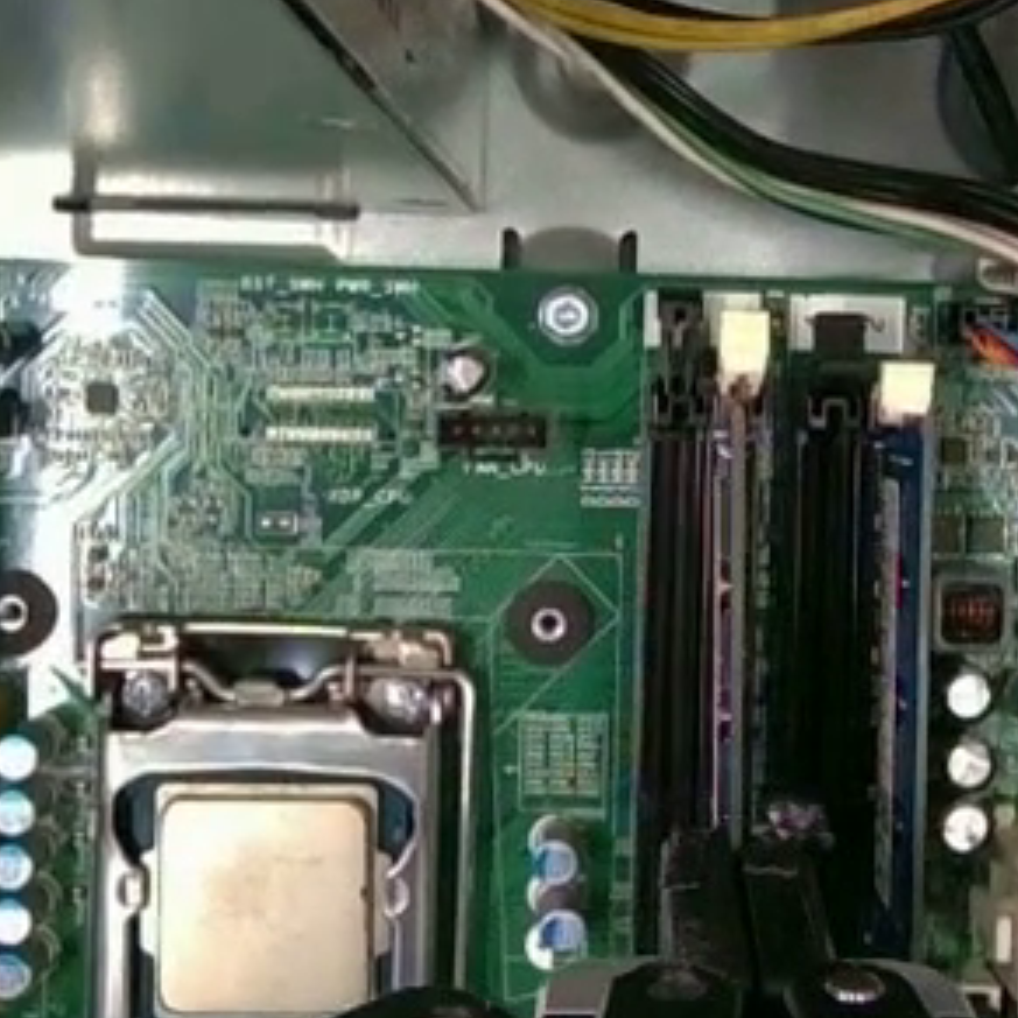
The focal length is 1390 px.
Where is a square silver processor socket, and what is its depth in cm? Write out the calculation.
Position in the image: (257, 921)
Opposite edges: (152, 902), (376, 902)
Apparent size = 376 - 152 = 224 px
Physical size ≈ 3.0 cm
Depth = focal length * physical size / apparent size = 1390 * 3.0 / 224 = 18.6 cm
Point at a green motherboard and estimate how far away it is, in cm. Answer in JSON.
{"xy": [85, 676], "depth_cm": 19.3}
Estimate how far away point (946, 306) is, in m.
0.20
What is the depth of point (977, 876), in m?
0.19
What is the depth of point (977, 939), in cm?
18.6
